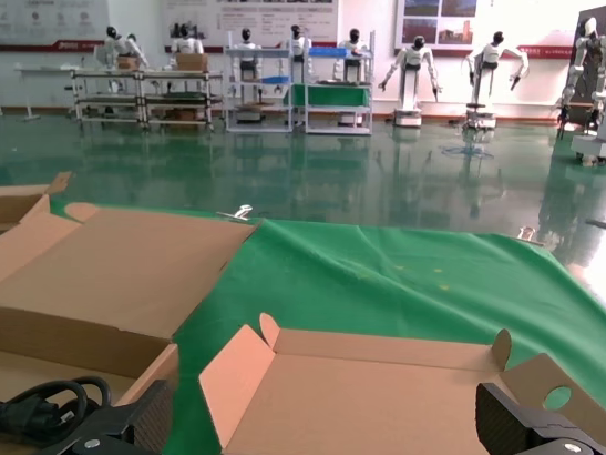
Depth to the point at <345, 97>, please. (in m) 4.85
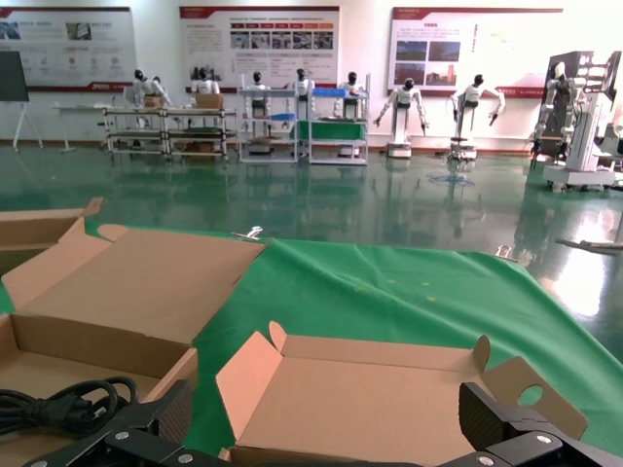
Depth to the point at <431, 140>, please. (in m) 5.28
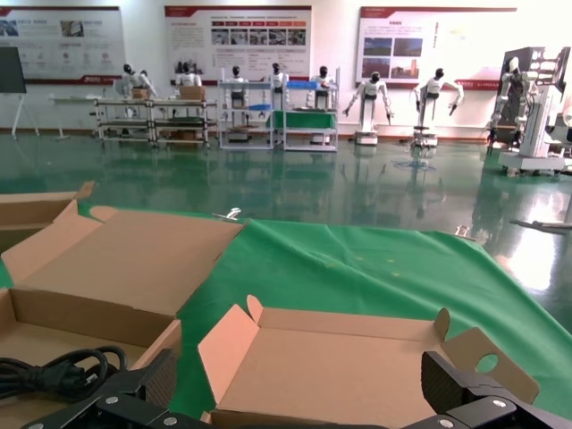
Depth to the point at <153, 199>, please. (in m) 3.03
